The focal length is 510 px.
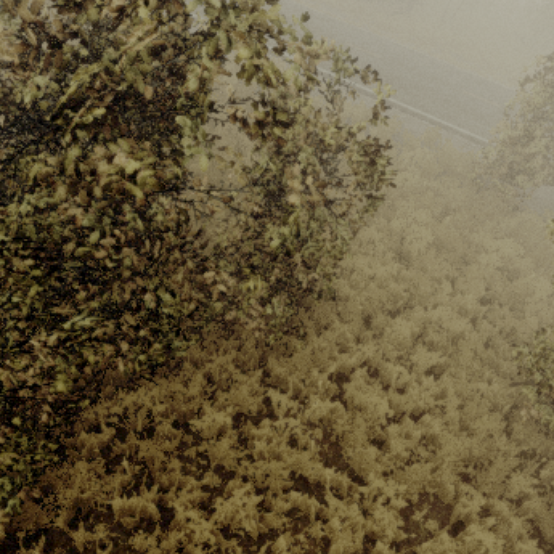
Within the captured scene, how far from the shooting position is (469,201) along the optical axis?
42.9 ft

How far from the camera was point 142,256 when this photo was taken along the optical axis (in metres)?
4.96

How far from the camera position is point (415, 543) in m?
5.96

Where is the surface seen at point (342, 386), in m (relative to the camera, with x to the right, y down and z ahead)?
(0.96, 1.60, 7.24)

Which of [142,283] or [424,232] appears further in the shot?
[424,232]

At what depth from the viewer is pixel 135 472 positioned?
5.97 metres

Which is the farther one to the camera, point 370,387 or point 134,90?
point 370,387

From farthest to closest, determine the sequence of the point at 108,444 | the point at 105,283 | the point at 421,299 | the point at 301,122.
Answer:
the point at 421,299, the point at 301,122, the point at 108,444, the point at 105,283

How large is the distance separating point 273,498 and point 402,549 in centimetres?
171

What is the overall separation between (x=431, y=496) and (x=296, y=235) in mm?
4357

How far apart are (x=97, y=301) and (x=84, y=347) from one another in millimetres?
1078

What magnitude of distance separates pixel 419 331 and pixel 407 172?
200 inches

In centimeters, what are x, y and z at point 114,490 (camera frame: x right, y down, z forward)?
(-186, 248, 572)

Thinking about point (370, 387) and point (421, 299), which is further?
point (421, 299)

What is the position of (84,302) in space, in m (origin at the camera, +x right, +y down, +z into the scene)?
(-1.89, 0.28, 5.12)

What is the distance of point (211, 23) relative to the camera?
3.83 m

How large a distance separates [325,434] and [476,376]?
9.90 ft

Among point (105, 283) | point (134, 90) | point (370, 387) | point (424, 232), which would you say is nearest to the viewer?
point (134, 90)

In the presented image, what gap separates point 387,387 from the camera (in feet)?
26.0

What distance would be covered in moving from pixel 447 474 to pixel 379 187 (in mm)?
3757

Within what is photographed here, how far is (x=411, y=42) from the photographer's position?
82.3ft

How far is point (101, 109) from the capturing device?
3.27 meters

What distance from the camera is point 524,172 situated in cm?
1253
